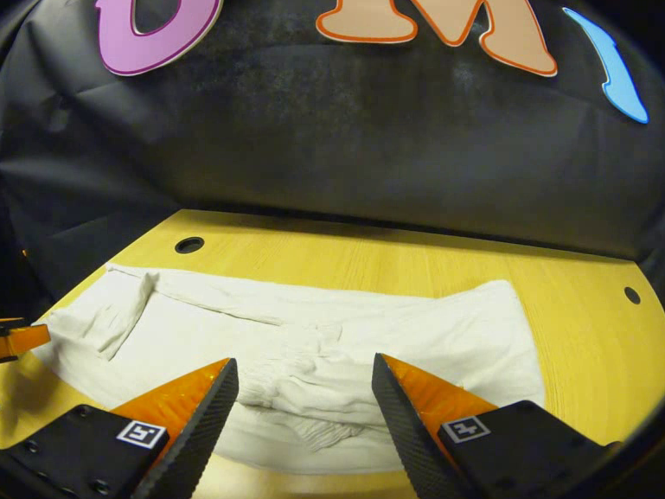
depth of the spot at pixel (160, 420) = 7 centimeters
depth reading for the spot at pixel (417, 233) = 46 centimeters
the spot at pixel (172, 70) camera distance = 27 centimeters
